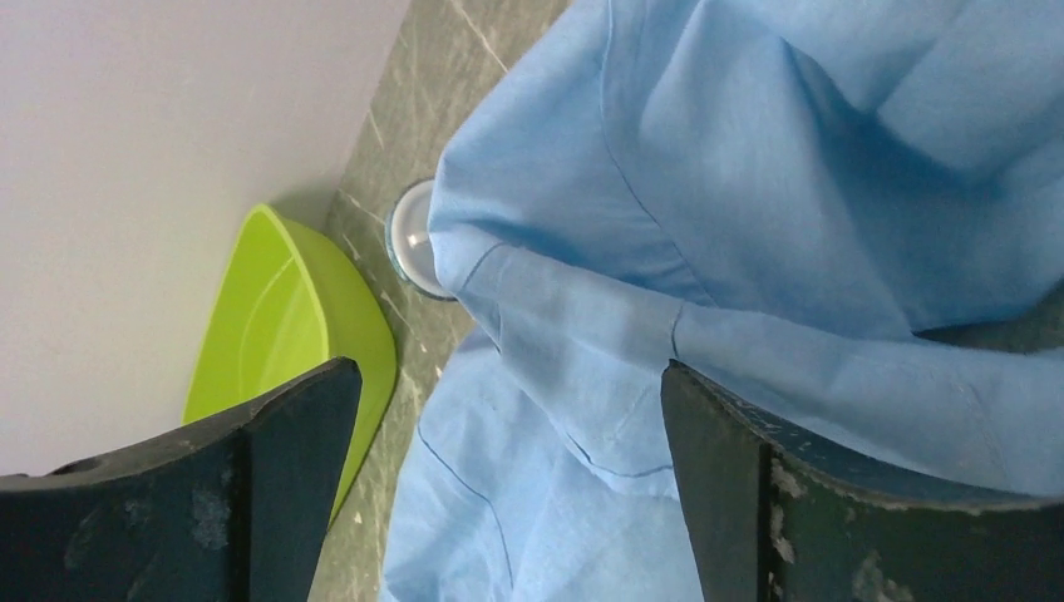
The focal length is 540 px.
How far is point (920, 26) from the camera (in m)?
0.133
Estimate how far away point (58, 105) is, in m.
0.435
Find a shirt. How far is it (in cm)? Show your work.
Pixel: (778, 177)
Endpoints: (459, 301), (1038, 301)
Apparent size = 1038 - 459 = 579 px
Actual size ~ 19.3 cm
Distance from the camera = focal length * actual size / apparent size = 540 * 19.3 / 579 = 18.0 cm
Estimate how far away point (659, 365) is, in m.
0.145
